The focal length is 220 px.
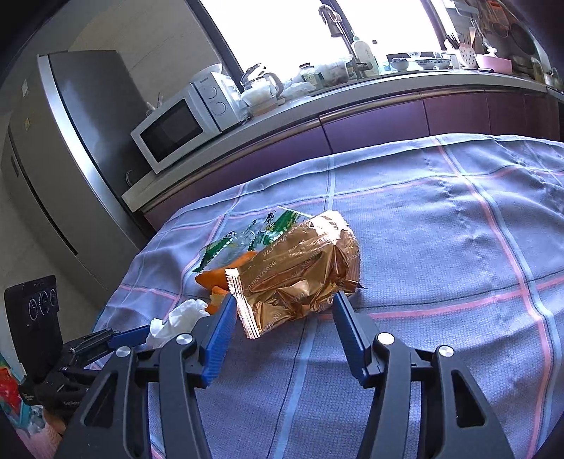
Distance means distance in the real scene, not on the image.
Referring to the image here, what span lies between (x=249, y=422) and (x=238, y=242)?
150mm

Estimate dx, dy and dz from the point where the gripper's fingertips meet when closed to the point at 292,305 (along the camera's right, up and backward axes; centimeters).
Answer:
(0.5, -0.5, -1.3)

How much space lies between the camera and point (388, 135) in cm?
51.9

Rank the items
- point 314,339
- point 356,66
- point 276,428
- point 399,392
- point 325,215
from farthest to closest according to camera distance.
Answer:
point 356,66 > point 325,215 > point 314,339 > point 276,428 > point 399,392

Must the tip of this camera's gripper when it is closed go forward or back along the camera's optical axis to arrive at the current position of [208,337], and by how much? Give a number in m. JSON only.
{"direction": "back", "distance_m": 0.049}

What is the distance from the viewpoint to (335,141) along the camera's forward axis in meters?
0.548

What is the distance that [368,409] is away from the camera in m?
0.084

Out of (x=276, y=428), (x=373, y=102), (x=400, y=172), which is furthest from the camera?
(x=373, y=102)

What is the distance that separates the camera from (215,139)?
67.3 cm

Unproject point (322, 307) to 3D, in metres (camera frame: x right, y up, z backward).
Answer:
(0.026, -0.043, -0.141)

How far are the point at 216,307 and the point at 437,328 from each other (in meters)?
0.164

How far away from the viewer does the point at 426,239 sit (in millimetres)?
147

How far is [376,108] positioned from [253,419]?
0.674 m

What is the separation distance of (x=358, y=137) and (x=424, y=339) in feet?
1.902

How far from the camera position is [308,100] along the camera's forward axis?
0.514 m

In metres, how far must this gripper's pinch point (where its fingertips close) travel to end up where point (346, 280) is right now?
0.045

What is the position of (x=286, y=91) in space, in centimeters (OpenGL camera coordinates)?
(1.3, 72.6, -84.4)

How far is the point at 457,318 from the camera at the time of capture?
9.5 centimetres

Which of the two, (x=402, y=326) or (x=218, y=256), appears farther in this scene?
(x=218, y=256)

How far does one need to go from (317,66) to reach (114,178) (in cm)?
104.3

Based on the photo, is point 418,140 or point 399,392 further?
point 418,140

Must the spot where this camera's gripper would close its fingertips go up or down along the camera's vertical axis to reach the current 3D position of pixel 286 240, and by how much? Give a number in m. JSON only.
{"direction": "up", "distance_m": 0.040}

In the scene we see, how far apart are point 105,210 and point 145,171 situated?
31.6cm

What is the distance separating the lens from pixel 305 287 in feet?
0.470

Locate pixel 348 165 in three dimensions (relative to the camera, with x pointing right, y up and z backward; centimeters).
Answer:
(9.0, 11.0, -27.9)

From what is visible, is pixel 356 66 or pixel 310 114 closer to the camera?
pixel 310 114

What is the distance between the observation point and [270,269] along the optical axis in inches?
6.14
